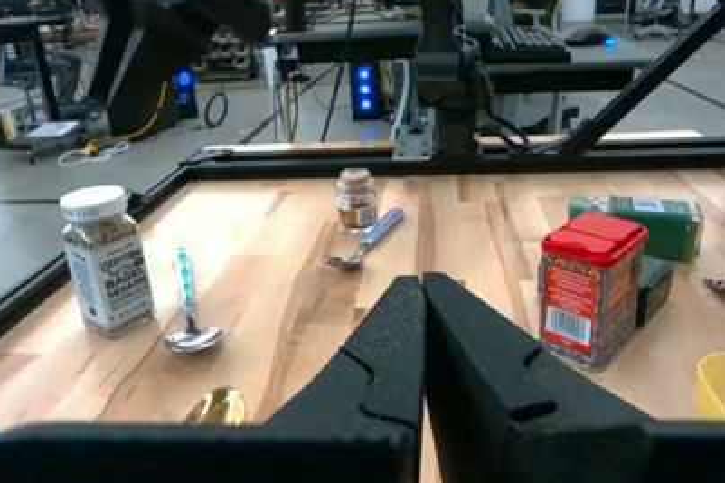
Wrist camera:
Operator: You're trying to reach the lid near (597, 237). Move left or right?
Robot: Right.
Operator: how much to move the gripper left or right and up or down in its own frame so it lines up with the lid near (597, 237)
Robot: Move 0.134 metres to the right and 0.094 metres down.
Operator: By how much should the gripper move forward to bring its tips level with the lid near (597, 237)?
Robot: Roughly 0.238 metres ahead of the tips.
